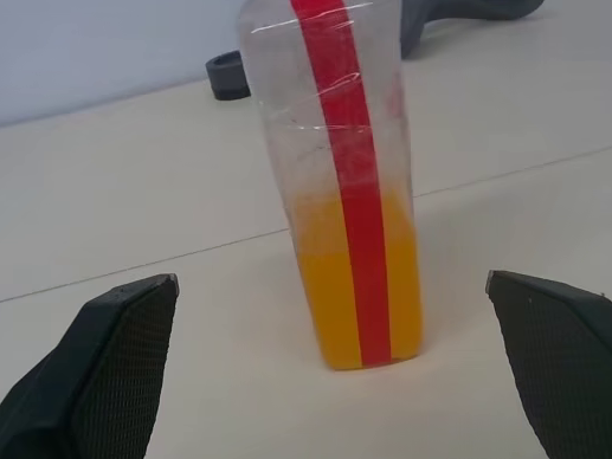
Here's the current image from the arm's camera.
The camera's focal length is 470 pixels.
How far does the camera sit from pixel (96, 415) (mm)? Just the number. 62
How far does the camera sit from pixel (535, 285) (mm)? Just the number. 86
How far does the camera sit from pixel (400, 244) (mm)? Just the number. 155
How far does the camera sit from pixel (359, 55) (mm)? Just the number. 129
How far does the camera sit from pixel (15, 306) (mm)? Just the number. 260
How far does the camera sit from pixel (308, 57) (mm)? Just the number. 129
